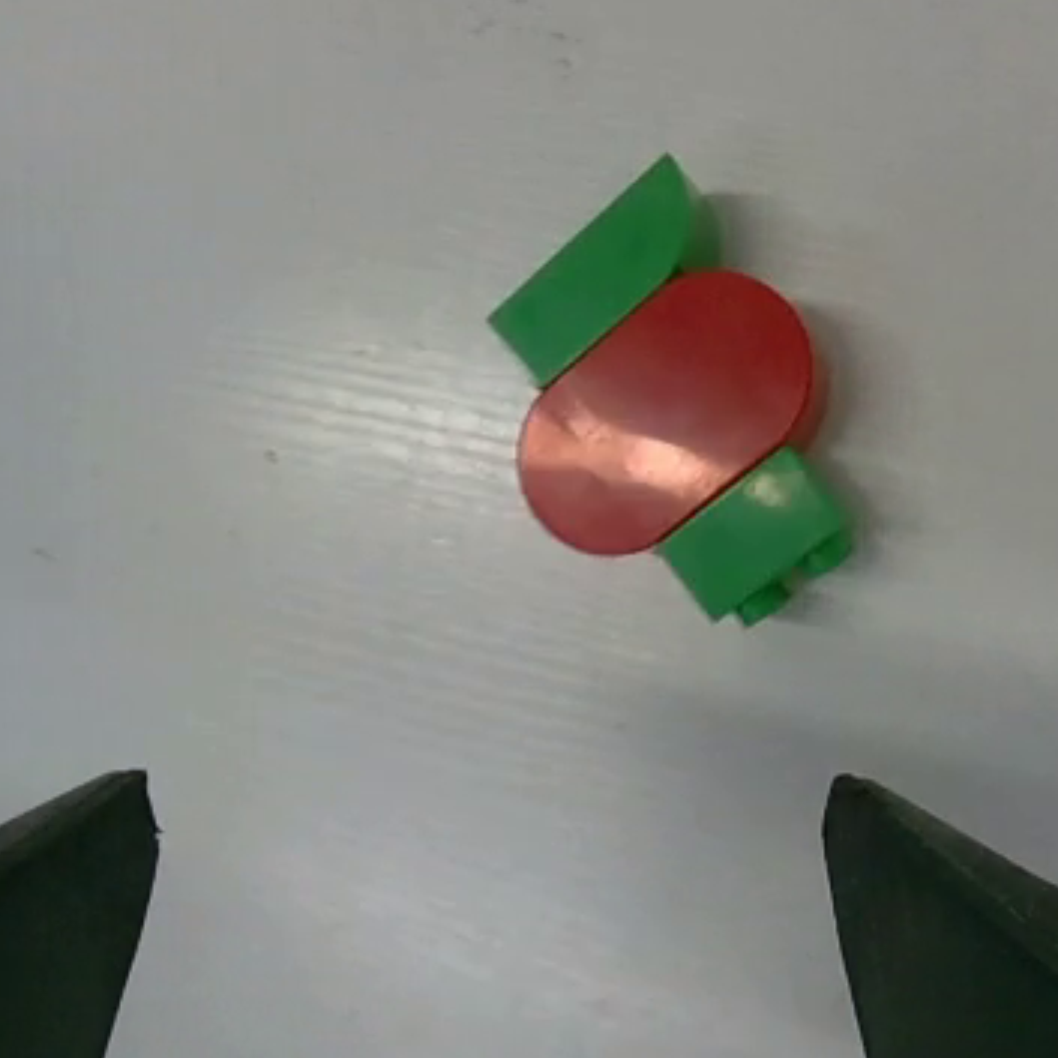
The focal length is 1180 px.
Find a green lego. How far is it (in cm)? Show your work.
Position in the image: (654, 235)
Opposite edges: (513, 349), (704, 198)
Apparent span = √((704 − 513)² + (349 − 198)²) = 243 px
Real span ≈ 4.6 cm
Distance from the camera = focal length × real span / apparent span = 1180 × 4.6 / 243 = 22.3 cm
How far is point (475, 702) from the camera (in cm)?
28.1
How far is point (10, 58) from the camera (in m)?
0.307
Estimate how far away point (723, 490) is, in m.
0.226
